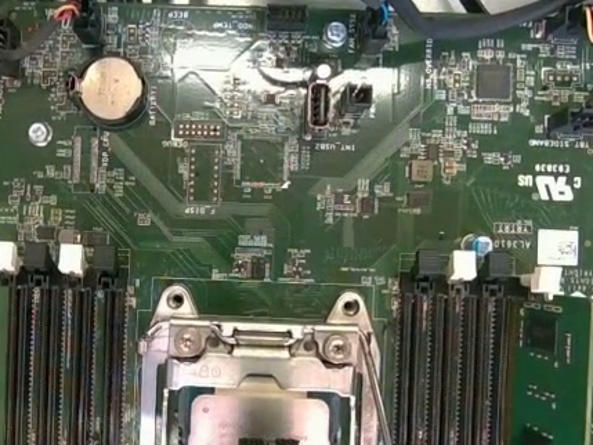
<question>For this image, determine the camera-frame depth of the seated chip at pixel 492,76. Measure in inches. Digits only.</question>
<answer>6.9</answer>
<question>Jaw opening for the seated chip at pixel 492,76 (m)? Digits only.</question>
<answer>0.012</answer>
